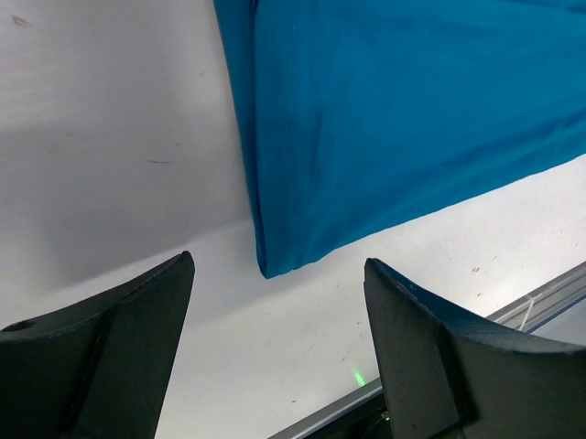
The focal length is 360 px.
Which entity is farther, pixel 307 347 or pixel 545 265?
pixel 545 265

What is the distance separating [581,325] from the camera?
518 millimetres

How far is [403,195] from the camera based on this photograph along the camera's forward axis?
20.4 centimetres

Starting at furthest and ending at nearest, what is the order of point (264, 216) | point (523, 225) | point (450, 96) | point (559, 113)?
point (523, 225)
point (559, 113)
point (450, 96)
point (264, 216)

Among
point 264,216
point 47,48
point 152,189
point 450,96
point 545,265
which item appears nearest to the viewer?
point 47,48

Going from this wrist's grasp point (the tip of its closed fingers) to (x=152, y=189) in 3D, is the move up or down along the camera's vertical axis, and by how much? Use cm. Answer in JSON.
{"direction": "up", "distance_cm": 3.1}

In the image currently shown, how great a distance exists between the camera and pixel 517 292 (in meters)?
0.371

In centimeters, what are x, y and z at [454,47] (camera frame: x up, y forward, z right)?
(8.7, 17.6, 8.1)

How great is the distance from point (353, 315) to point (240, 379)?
88mm

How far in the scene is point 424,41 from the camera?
16.6 centimetres

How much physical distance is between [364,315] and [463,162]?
124 mm

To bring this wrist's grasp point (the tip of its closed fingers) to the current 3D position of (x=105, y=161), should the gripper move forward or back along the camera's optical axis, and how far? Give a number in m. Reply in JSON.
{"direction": "back", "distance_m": 0.018}

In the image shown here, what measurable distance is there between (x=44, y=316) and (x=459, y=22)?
0.202m

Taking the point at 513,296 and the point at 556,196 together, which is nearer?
the point at 556,196

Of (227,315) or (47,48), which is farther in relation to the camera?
(227,315)

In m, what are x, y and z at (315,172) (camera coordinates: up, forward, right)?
(0.024, 0.171, 0.011)

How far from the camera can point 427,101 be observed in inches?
7.19

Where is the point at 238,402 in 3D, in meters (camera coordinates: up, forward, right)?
(-0.124, 0.243, -0.036)

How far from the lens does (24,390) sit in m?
0.059

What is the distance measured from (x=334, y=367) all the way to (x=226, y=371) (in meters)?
0.095

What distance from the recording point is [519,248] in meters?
0.321

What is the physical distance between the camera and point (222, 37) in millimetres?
127

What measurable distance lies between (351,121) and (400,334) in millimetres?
104

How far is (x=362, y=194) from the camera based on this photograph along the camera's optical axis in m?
0.190

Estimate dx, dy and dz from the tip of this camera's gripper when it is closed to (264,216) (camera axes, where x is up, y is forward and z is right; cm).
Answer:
(2.0, 1.9, -0.7)

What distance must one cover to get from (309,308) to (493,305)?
23.5 cm

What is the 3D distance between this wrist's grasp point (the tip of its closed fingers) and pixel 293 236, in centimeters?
3.4
